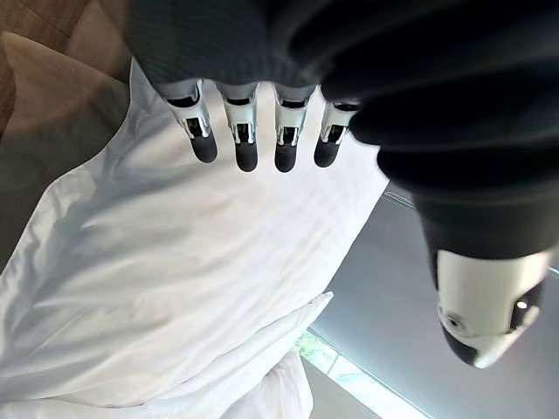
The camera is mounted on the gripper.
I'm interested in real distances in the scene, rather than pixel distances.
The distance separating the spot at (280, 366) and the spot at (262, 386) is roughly 0.5 feet.
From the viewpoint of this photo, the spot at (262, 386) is 3.0 feet away.
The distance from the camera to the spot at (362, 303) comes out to 5.1 feet.
